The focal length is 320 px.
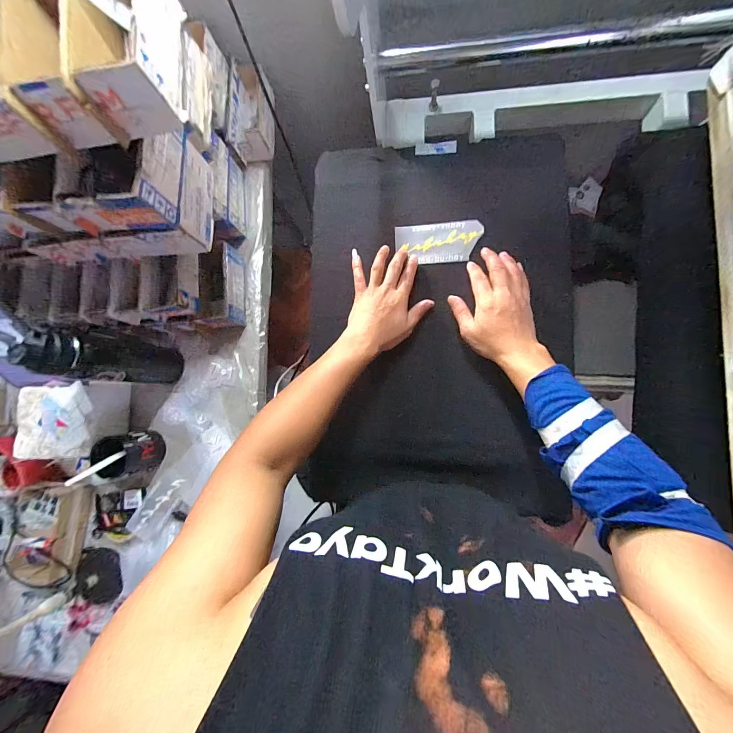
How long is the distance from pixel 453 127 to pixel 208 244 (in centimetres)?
56.1

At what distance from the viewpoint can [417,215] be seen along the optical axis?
0.555 meters

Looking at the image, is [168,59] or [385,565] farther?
[168,59]

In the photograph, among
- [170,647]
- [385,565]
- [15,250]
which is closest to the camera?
[170,647]

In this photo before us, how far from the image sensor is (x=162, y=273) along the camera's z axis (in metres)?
0.627

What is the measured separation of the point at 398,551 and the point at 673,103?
94.2 cm

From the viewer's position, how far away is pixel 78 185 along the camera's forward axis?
41.1cm

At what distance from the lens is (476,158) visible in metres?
0.560

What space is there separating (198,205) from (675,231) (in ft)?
2.493

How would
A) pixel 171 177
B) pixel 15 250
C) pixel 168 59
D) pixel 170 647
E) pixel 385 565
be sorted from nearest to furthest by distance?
pixel 170 647, pixel 385 565, pixel 168 59, pixel 171 177, pixel 15 250

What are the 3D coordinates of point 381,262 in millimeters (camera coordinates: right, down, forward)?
(23, -165, 509)

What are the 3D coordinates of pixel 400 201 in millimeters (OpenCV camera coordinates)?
(59, -288, 559)

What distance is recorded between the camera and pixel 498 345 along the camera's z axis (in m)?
0.440

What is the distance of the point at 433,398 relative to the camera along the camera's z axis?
0.509 m

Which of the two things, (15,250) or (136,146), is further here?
(15,250)

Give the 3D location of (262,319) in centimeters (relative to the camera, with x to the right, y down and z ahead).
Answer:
(-23.6, -10.6, 72.7)

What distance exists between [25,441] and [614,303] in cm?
117.7

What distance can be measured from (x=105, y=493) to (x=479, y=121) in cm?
115.0

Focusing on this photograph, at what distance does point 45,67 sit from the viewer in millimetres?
397

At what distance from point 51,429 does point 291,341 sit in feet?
1.819

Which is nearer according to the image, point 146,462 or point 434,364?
point 434,364

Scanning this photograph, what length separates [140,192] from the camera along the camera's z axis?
0.404 metres

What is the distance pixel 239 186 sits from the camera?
28.44 inches
